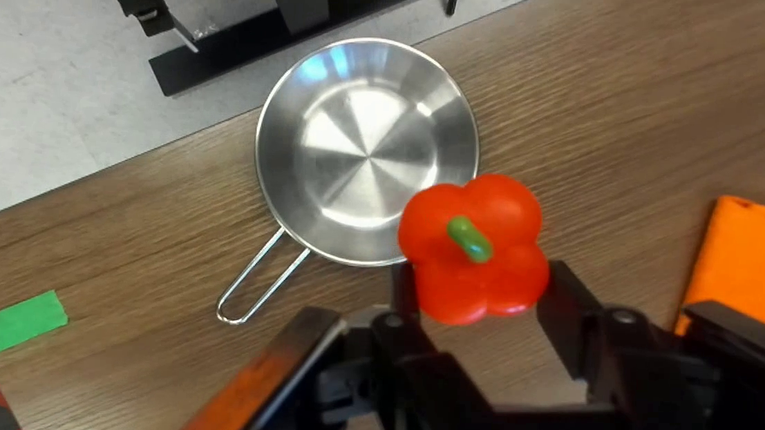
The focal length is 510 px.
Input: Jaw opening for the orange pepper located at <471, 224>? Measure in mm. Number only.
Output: 39
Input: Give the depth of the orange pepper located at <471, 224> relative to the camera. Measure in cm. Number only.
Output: 14.0
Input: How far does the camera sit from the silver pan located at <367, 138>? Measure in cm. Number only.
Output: 32.4
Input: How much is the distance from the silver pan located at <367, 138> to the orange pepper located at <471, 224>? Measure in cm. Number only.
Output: 19.8
